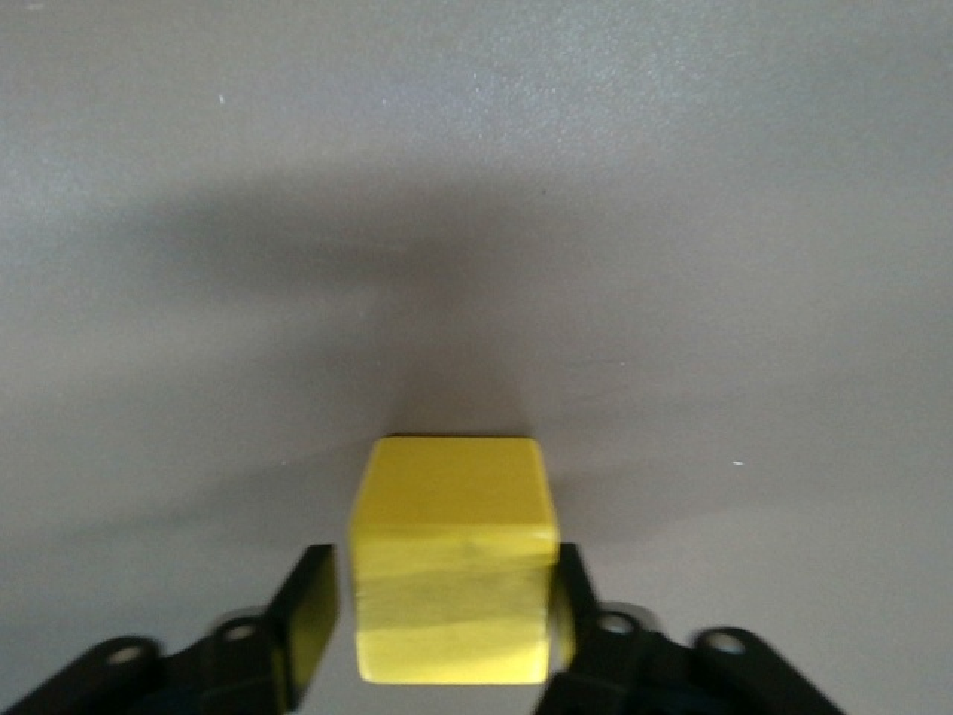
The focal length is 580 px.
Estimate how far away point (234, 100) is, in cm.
14.7
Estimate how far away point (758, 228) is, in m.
0.160
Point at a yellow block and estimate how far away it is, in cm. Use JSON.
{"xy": [454, 532], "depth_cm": 14.2}
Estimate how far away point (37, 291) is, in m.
0.163
